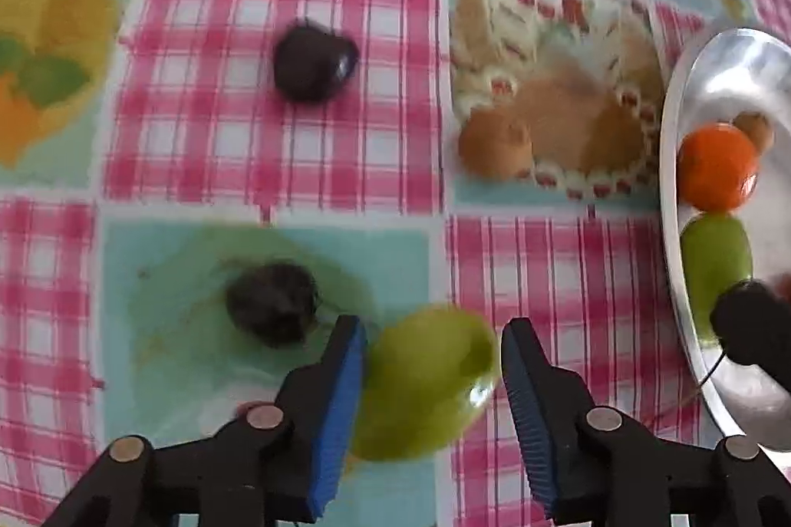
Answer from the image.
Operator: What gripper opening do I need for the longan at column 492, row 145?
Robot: 0.025 m
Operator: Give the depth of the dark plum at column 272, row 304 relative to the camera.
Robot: 0.124 m
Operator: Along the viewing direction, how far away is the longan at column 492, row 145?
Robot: 0.152 m
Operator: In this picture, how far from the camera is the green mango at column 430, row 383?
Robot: 0.123 m
